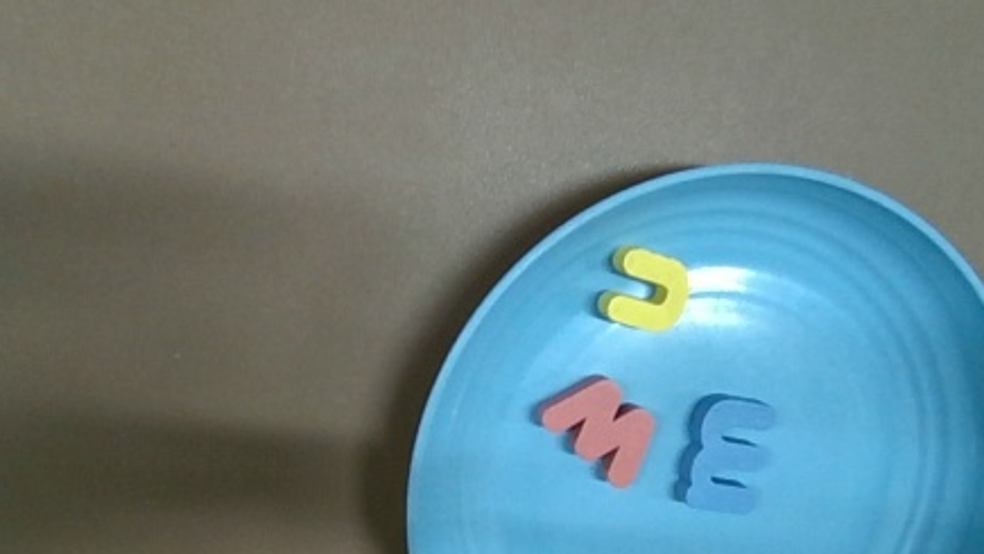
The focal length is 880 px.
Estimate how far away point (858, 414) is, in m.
0.28
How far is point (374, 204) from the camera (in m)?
0.25
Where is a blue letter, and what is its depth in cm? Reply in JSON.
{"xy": [727, 455], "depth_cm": 27.4}
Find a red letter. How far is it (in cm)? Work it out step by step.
Position in the image: (602, 428)
Opposite edges: (565, 392), (644, 460)
Span in the image = sqrt((644 - 565)^2 + (460 - 392)^2) = 104 px
Physical span ≈ 3.3 cm
Depth = focal length * physical span / span in the image = 880 * 3.3 / 104 = 27.9 cm
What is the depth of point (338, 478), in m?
0.26
